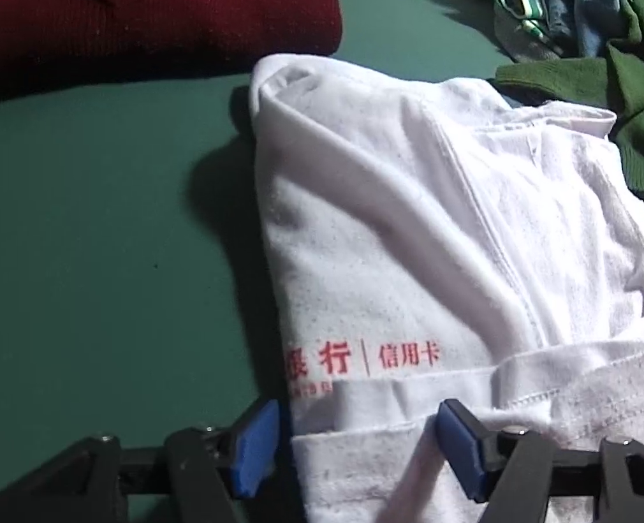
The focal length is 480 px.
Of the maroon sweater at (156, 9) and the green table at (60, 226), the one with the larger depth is the maroon sweater.
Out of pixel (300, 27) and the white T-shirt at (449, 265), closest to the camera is the white T-shirt at (449, 265).
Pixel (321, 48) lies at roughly 320 millimetres from the camera.
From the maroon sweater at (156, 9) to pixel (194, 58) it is 46 millimetres.
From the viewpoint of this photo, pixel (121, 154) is 252 millimetres away.
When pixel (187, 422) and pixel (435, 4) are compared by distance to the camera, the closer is pixel (187, 422).
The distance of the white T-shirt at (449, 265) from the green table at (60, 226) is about 186 millimetres.
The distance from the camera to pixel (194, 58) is 298 millimetres.
